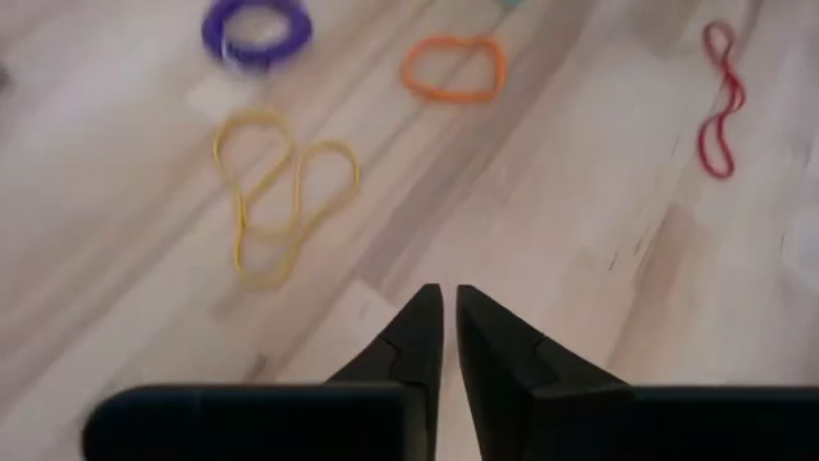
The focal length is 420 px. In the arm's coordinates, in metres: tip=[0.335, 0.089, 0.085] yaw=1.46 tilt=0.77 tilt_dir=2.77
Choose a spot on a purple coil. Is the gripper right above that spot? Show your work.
Purple coil: pixel (251, 56)
Going straight down, the gripper lands at: (387, 348)
Offset right in the image ≈ -0.077 m
Offset up in the image ≈ 0.139 m
Image right, in the arm's axes = (cos(yaw), sin(yaw)) = (cos(1.46), sin(1.46)) = (0.111, 0.994)
Image up, in the arm's axes = (-sin(yaw), cos(yaw)) = (-0.994, 0.111)
Move = offset right × image right + offset up × image up = -0.077 × (0.111, 0.994) + 0.139 × (-0.994, 0.111) = (-0.147, -0.061) m
Target = tip + move = (0.335, 0.089) + (-0.147, -0.061) = (0.188, 0.028) m
Length of the move = √((-0.147)² + (-0.061)²) = 0.159 m
Lined up (within 0.02 m)? 0.159 ≥ 0.02, so no
